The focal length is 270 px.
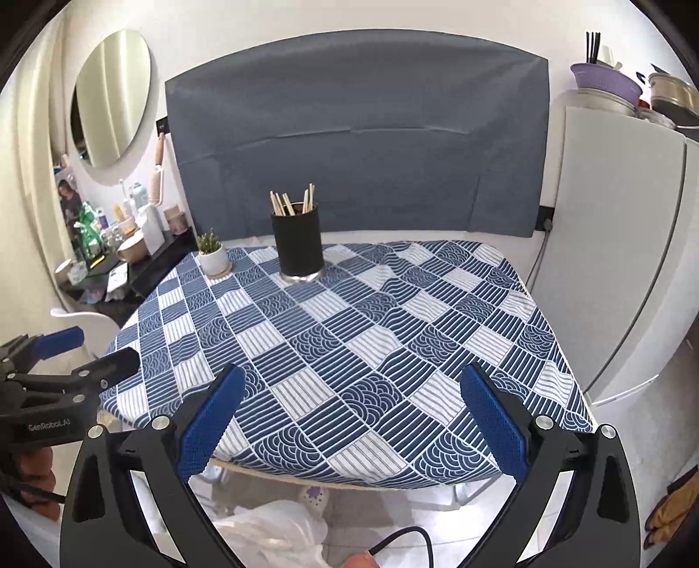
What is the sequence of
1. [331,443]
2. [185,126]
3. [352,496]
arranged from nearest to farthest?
[331,443] < [185,126] < [352,496]

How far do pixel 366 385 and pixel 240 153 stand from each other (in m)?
0.706

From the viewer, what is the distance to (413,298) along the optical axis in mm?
545

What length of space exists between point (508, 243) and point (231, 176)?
35.71 inches

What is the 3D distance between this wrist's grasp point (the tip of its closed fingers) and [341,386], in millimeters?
279

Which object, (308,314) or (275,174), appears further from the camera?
(275,174)

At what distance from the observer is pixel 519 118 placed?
1.737ft

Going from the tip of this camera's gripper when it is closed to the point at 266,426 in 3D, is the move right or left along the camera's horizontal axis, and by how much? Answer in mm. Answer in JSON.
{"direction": "left", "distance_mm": 117}

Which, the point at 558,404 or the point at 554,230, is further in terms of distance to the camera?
the point at 554,230

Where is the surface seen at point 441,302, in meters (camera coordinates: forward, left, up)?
(0.531, -0.188, -0.023)

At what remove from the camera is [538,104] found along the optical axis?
1.595 ft

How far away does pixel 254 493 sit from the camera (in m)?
0.776

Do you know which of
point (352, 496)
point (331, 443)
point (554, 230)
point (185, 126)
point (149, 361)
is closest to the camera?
point (331, 443)

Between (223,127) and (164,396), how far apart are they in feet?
2.348

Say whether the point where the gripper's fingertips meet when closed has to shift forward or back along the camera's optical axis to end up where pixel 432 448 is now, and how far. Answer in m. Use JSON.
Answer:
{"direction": "forward", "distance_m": 0.164}

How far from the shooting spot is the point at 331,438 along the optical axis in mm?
320

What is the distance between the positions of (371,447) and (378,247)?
1.747 feet

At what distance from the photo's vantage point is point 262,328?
0.500m

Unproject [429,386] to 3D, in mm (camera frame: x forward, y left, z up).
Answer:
(374, -121, -143)

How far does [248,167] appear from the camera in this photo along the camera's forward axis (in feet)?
2.297

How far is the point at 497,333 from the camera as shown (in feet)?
1.464

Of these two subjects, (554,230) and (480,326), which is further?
(554,230)

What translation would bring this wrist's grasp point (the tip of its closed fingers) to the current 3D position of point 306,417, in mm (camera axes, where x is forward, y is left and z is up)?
(218, 60, -141)

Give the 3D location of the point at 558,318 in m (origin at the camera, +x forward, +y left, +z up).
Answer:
(0.682, -0.681, -0.090)

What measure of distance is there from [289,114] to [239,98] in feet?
0.546

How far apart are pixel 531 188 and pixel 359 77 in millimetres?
594

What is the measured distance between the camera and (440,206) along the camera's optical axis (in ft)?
2.393
